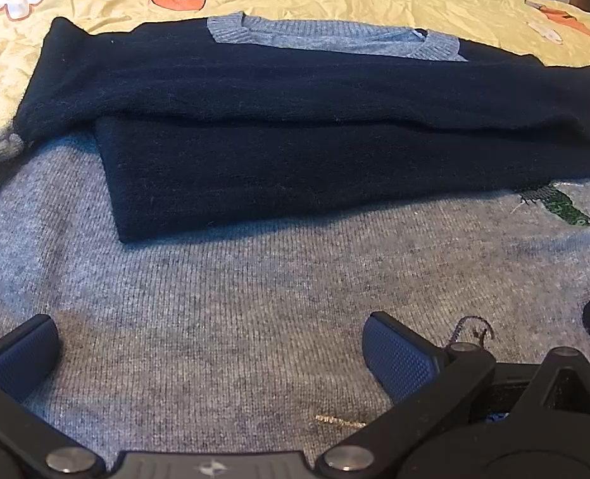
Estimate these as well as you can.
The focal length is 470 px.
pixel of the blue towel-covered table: Can't see any blue towel-covered table.
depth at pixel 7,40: 0.305m.
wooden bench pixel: Not in frame.
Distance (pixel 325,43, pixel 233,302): 0.255m.
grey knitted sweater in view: Yes.
